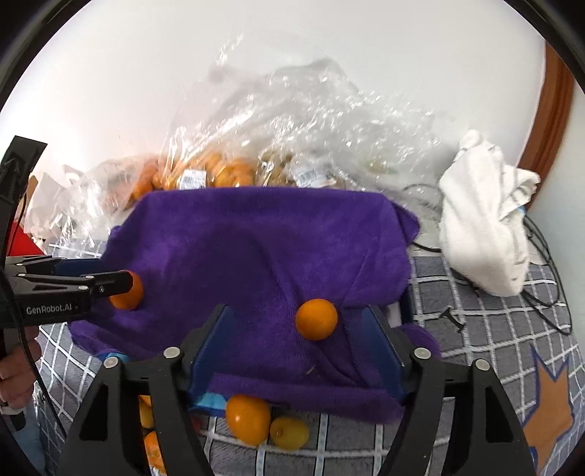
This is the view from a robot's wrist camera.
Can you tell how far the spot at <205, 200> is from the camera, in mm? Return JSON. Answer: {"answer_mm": 263}
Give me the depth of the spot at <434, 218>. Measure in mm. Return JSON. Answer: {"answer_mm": 261}
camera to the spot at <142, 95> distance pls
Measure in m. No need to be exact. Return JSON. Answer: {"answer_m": 0.27}
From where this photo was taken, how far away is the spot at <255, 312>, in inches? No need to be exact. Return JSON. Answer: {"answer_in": 7}
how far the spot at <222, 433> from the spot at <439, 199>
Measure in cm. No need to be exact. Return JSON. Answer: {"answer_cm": 37}
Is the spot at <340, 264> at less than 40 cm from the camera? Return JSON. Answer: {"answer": true}
